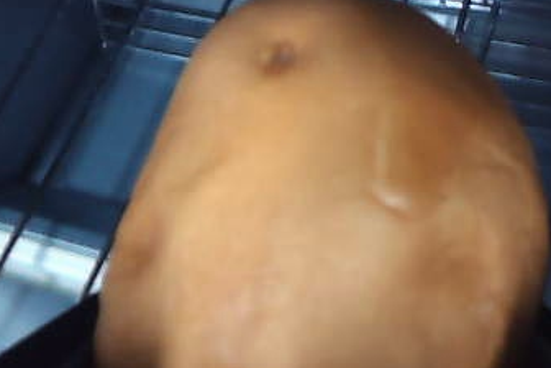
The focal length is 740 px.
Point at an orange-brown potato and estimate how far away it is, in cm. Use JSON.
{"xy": [330, 260], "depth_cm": 7.9}
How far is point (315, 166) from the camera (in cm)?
8.1
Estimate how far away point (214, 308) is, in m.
0.080
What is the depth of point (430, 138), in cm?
8.5
